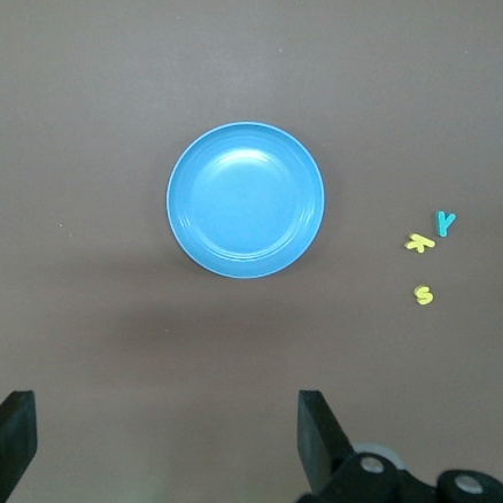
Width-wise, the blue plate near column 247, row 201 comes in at 19.9 centimetres.
